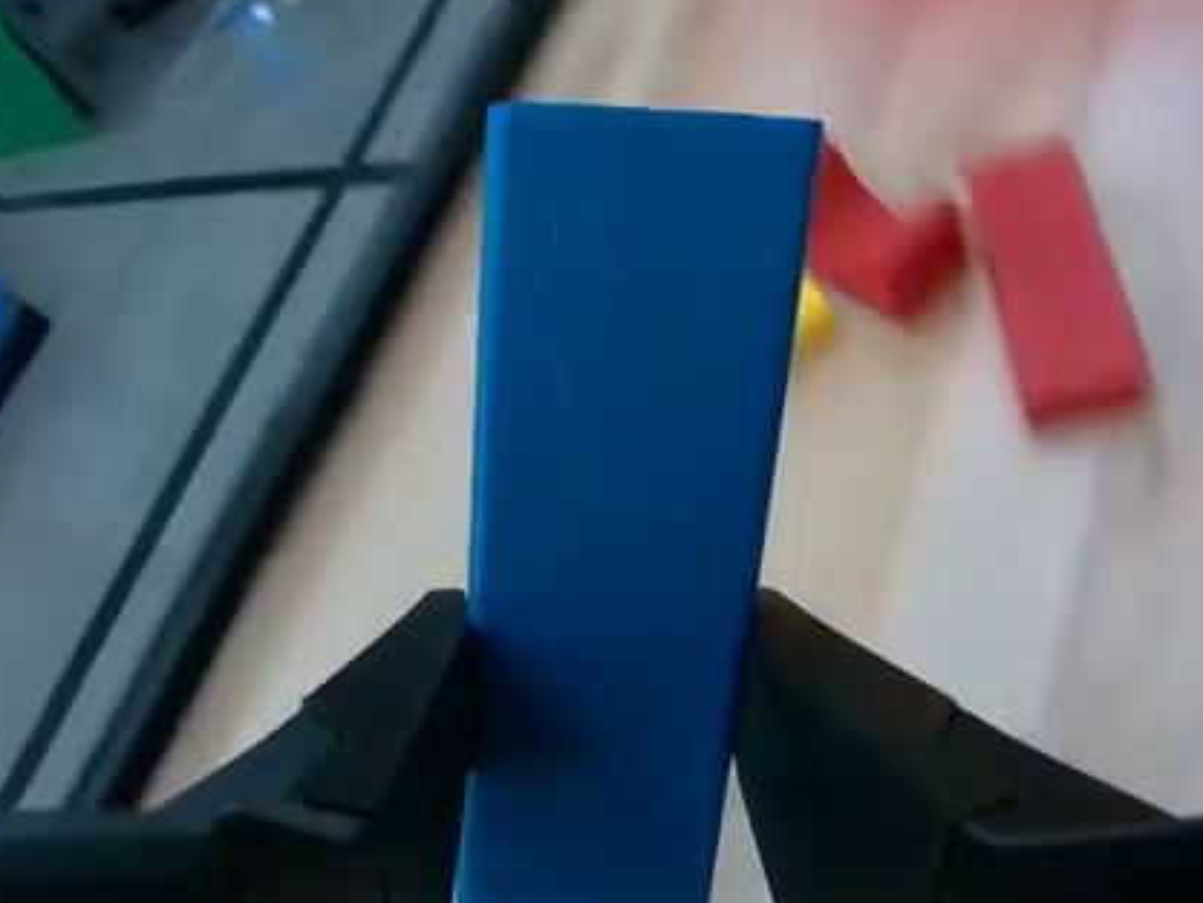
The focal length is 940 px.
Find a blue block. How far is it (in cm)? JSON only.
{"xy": [647, 203], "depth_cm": 8.2}
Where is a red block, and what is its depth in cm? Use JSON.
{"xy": [1065, 310], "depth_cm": 25.6}
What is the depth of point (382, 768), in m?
0.06
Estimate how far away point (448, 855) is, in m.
0.08
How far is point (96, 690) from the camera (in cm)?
172.5
